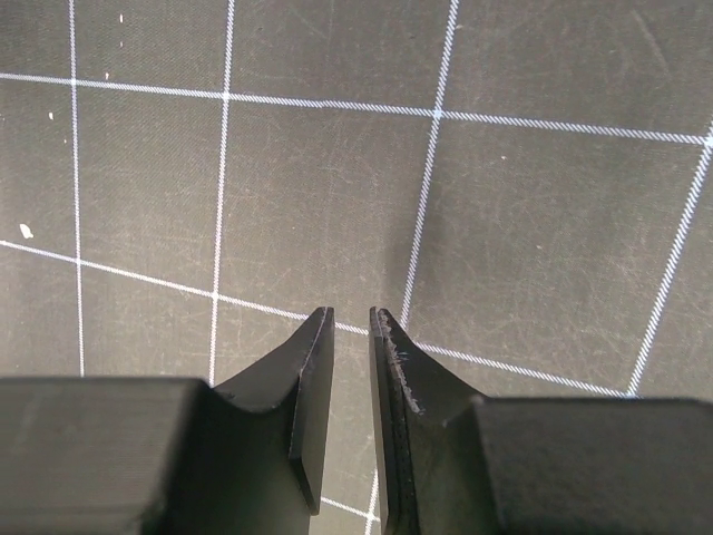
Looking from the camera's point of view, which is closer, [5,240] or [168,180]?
[168,180]

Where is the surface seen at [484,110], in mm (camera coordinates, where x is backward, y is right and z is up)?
(-186, 54, 67)

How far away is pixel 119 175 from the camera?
0.254 metres

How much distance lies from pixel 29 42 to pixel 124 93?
74 millimetres

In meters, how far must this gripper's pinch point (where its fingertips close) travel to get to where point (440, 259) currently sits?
0.072

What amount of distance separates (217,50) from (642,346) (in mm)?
242

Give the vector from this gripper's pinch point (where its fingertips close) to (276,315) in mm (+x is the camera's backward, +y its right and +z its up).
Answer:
(-89, -42, -9)

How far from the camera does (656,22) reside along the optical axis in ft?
0.528

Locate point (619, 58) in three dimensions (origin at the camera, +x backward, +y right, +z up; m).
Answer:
(-0.167, 0.101, 0.081)

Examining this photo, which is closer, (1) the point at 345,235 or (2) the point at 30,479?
(2) the point at 30,479

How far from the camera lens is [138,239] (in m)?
0.259

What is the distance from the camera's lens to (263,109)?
217 mm

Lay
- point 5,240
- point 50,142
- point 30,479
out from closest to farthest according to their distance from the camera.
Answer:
1. point 30,479
2. point 50,142
3. point 5,240

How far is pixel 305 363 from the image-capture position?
9.3 centimetres

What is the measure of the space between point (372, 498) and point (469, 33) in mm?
238

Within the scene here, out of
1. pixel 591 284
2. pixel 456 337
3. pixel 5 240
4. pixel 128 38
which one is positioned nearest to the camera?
pixel 591 284

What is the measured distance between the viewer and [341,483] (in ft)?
0.809

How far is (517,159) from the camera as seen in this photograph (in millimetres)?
185

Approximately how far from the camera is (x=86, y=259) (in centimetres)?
27.5

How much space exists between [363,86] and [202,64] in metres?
0.089

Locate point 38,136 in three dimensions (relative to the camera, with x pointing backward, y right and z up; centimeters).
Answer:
(-26.8, -19.9, 8.1)

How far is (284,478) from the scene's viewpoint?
62 mm

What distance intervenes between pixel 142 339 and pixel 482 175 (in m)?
0.225

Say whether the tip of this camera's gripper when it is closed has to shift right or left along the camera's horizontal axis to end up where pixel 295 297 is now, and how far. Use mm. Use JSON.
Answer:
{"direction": "left", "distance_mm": 30}

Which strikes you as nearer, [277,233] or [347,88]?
[347,88]

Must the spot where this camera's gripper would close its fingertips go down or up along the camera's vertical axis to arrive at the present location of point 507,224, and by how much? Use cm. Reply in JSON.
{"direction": "up", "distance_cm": 3.7}

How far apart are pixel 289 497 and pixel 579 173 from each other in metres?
0.168
